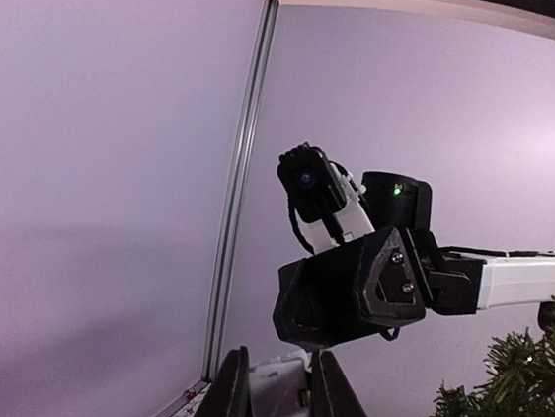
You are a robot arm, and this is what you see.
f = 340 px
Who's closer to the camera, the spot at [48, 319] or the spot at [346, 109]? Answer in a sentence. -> Depth-wise, of the spot at [48, 319] and the spot at [346, 109], the nearer is the spot at [48, 319].
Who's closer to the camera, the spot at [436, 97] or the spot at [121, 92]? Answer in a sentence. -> Depth-wise, of the spot at [436, 97] and the spot at [121, 92], the nearer is the spot at [121, 92].
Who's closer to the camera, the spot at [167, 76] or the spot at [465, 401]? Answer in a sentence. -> Depth-wise, of the spot at [167, 76] and the spot at [465, 401], the nearer is the spot at [465, 401].
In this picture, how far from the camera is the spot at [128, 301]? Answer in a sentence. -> The spot at [128, 301] is at a depth of 459mm.
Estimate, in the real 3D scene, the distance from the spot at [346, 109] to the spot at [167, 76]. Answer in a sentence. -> As the crow flies, the spot at [346, 109] to the spot at [167, 76] is 392mm.
